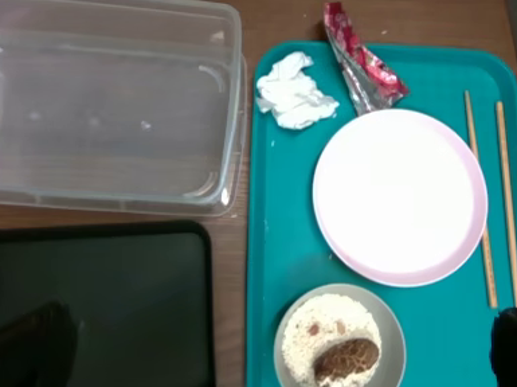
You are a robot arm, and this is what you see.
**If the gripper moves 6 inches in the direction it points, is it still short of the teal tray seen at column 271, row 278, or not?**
yes

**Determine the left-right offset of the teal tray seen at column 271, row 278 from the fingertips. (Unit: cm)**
left: 1.4

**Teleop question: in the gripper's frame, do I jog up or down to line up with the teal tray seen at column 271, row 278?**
down

